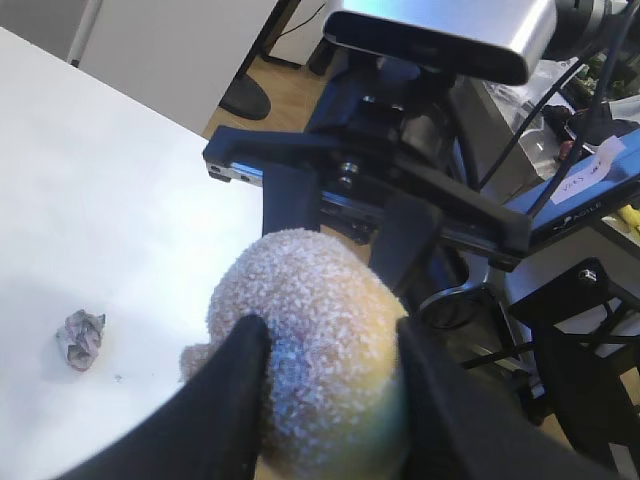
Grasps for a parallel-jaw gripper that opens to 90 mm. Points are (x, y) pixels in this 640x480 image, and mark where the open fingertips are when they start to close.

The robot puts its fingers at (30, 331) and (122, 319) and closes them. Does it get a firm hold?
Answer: Yes

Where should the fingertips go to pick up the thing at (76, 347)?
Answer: [[44, 326], [112, 355]]

